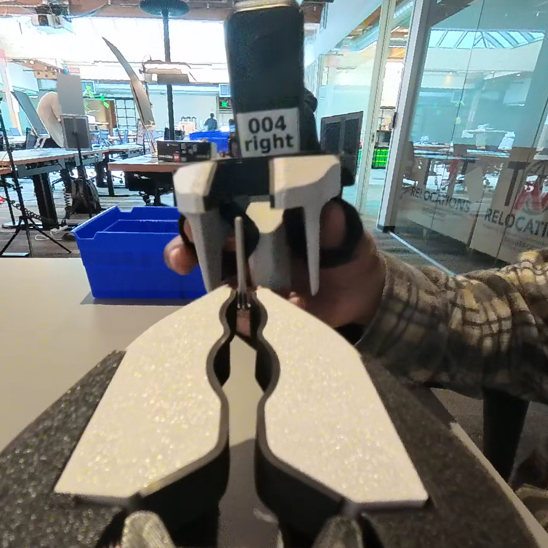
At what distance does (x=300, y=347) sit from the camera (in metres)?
0.096

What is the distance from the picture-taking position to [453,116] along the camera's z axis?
132.53 inches

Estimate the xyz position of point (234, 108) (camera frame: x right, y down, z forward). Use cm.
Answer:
(-2.6, -10.0, 25.2)

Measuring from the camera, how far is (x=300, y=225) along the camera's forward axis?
16.7 centimetres

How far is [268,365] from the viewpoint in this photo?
3.90 inches

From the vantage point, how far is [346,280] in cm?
25.3

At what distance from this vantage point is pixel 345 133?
183.1 centimetres

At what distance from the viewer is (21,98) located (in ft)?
13.130

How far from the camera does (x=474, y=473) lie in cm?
6.7

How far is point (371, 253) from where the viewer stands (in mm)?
261
